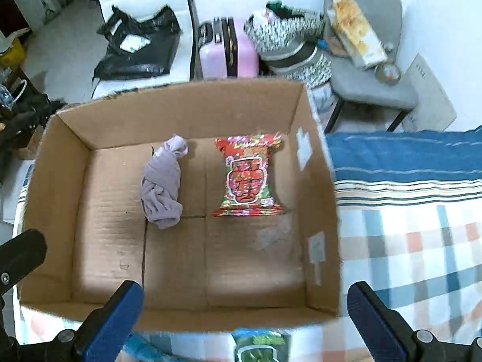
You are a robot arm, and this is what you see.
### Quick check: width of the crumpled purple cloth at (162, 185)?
Best guess: 4.7 cm.

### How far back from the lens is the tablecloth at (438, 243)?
I'd say 27.7 cm.

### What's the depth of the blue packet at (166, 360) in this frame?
About 23.5 cm from the camera.

